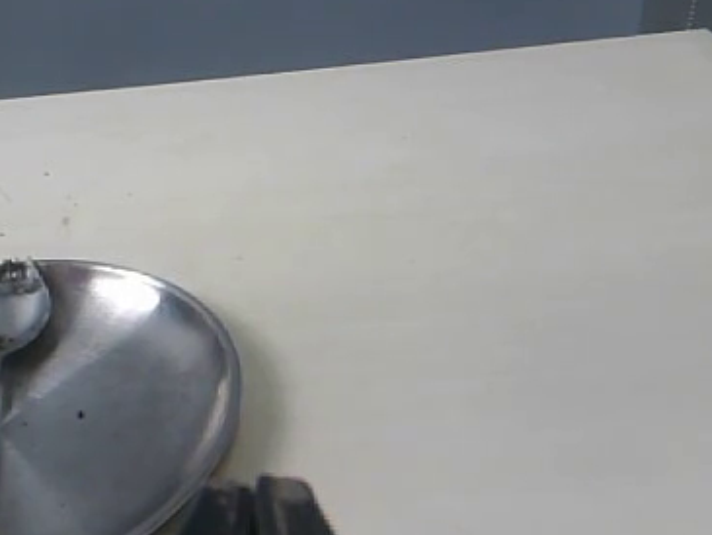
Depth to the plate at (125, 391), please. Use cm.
Approximately 40.1 cm.
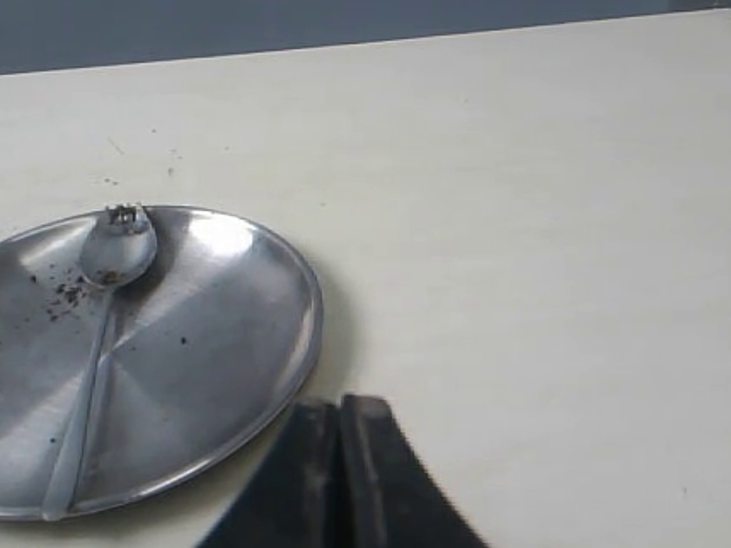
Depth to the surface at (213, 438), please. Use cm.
Approximately 35.1 cm.
